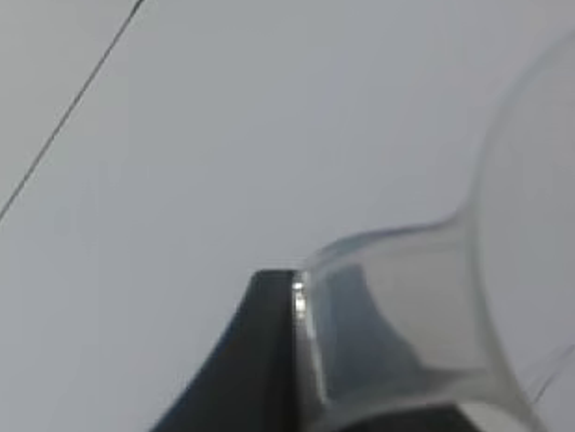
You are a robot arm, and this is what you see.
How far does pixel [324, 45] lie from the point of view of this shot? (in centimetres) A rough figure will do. 56
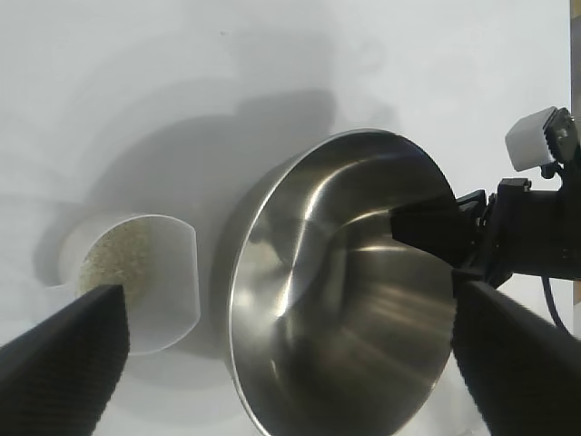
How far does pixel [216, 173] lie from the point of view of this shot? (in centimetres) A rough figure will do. 36
